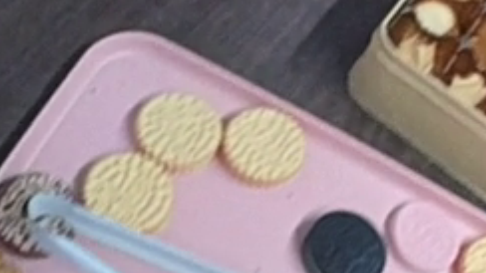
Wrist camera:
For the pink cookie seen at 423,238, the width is 1.8 in.
